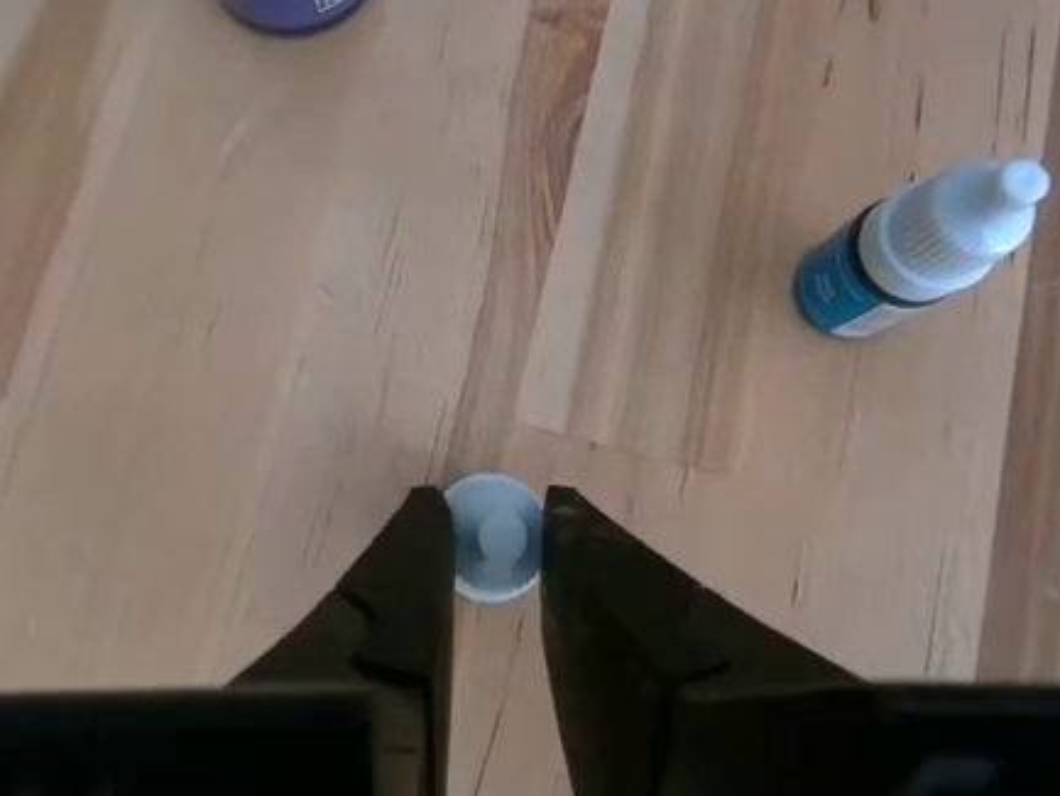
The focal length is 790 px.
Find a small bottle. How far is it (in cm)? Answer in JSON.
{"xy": [926, 243], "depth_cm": 11.4}
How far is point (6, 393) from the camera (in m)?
0.150
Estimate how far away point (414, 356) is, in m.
0.149
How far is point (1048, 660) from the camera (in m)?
0.136
